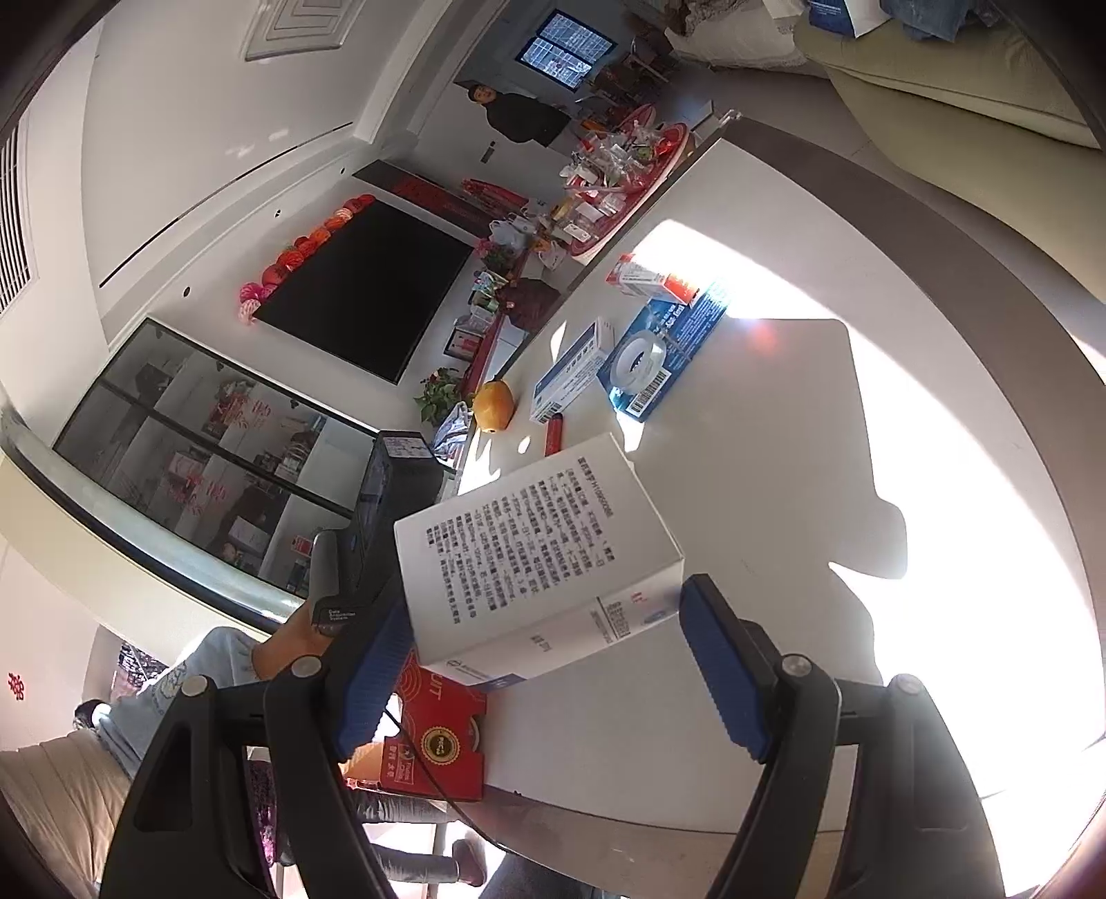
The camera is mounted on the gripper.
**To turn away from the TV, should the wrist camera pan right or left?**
Right.

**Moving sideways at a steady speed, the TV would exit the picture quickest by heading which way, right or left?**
Left.

